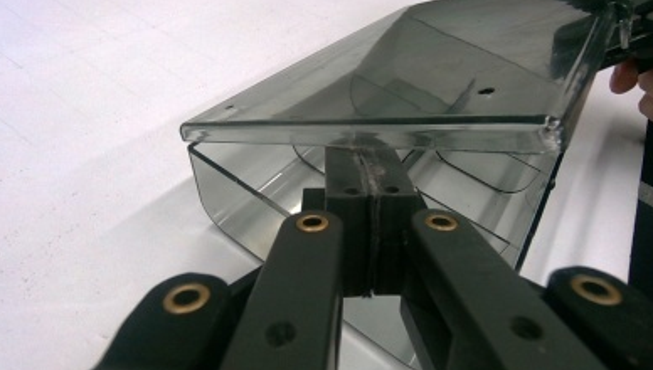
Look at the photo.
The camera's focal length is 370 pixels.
By my estimate, the point at (142,207) is 17 centimeters from the camera.
The point at (120,51) is at a depth of 26 centimeters.
Of the point at (113,46) and the point at (404,212), the one in front from the camera's view is the point at (404,212).
The range from the camera to the point at (288,179) is 20 centimeters.
The range from the camera to the point at (525,169) is 22 centimeters.
In camera coordinates, the point at (623,143) has a depth of 26 centimeters.
The direct distance between the point at (623,143) and the point at (288,179) works out to 25 centimeters.
